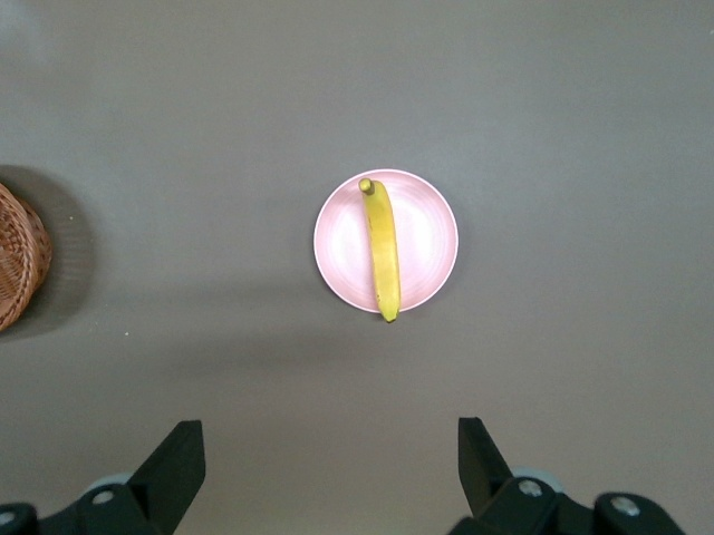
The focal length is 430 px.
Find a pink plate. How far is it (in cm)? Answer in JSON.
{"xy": [427, 234], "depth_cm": 59.9}
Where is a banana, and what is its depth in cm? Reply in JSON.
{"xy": [377, 206], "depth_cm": 54.7}
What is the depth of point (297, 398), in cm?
63.9
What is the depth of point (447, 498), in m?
0.649
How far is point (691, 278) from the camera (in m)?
0.606
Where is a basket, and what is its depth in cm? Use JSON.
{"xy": [26, 245], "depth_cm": 55.5}
